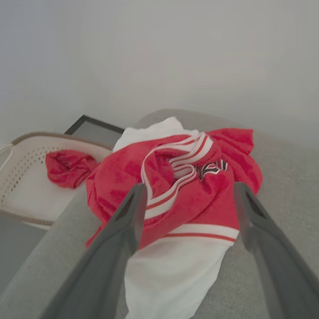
What's the distance from my viewpoint to the basket @ x=17, y=186? Report lengths in centimetres. Just the number. -> 64.8
Which is farther out, pixel x=232, y=282 or pixel x=268, y=253? -> pixel x=232, y=282
Which is further off, pixel x=145, y=85 or pixel x=202, y=154? -> pixel x=145, y=85
Pixel x=206, y=279 further away than pixel x=277, y=96? -> no
What's the camera depth reading for pixel x=285, y=204? Report lengths in centimetres. Just the number. -> 26.8
